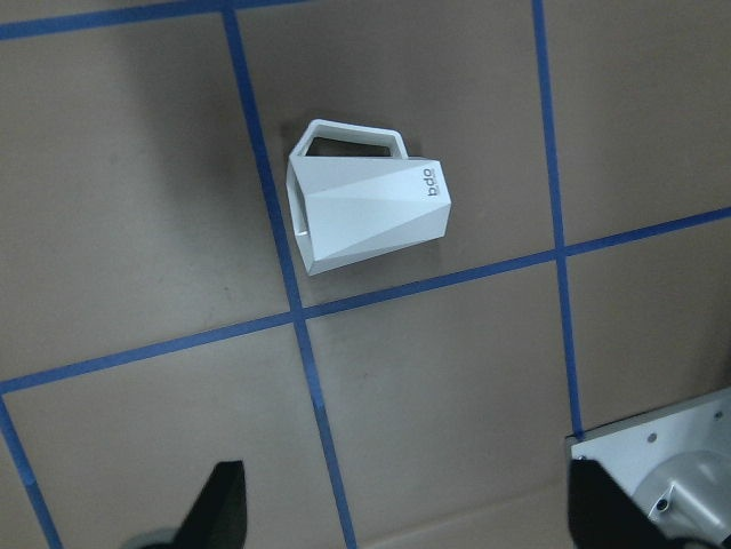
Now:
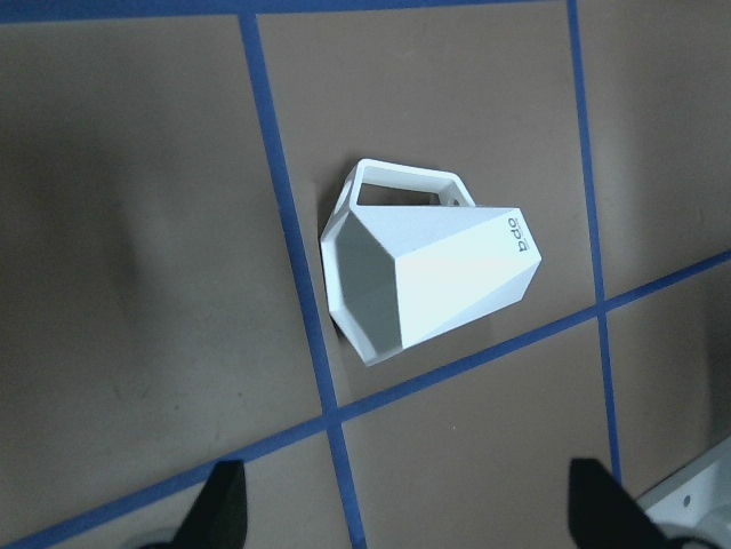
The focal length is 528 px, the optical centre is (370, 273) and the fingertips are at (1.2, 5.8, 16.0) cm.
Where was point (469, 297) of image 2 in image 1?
[375, 229]
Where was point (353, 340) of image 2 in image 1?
[303, 256]
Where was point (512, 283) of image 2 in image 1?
[422, 221]
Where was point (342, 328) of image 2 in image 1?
[299, 248]
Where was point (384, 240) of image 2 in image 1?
[302, 182]
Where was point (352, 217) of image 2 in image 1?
[291, 165]
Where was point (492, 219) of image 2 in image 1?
[409, 168]
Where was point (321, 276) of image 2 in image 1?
[287, 209]
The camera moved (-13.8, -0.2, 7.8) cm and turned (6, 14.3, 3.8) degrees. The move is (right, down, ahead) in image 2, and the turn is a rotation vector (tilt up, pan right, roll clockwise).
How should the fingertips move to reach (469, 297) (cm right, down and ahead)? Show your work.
Same point in image 1: (375, 229)
Lens distortion: small
Without the rotation = (375, 229) rotated by (-6, -14.3, -3.8) degrees = (240, 288)
Parallax in x = 240 - 469 = -229 px
Pixels from centre = 240 - 370 = -130 px
Depth = (focal length * move right - pixels from centre * move ahead) / parallax = (528 * (-13.8) - (-130) * 7.8) / (-229) = (-7286.4 - (-1014)) / (-229) = -6272.4 / (-229) = 27.4 cm
Right of the camera = (x - centre x) * depth / focal length = (469 - 370) * 27.4 / 528 = 5.1 cm
Down from the camera = (y - centre y) * depth / focal length = (297 - 273) * 27.4 / 528 = 1.2 cm
Offset = (right, down, depth) - fingertips = (5.1, 1.2, 27.4) - (1.2, 5.8, 16.0) = (3.9, -4.6, 11.4) cm
Between the fingers? no
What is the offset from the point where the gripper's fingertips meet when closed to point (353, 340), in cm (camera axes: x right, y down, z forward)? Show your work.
Same point in image 1: (303, 256)
Lens distortion: small
Without the rotation = (303, 256) rotated by (-6, -14.3, -3.8) degrees = (162, 322)
Parallax in x = 162 - 353 = -191 px
Pixels from centre = 162 - 370 = -208 px
Depth = (focal length * move right - pixels from centre * move ahead) / parallax = (528 * (-13.8) - (-208) * 7.8) / (-191) = (-7286.4 - (-1622.4)) / (-191) = -5664 / (-191) = 29.7 cm
Right of the camera = (x - centre x) * depth / focal length = (353 - 370) * 29.7 / 528 = -1.0 cm
Down from the camera = (y - centre y) * depth / focal length = (340 - 273) * 29.7 / 528 = 3.8 cm
Offset = (right, down, depth) - fingertips = (-1.0, 3.8, 29.7) - (1.2, 5.8, 16.0) = (-2.2, -2.0, 13.7) cm
Between the fingers? no
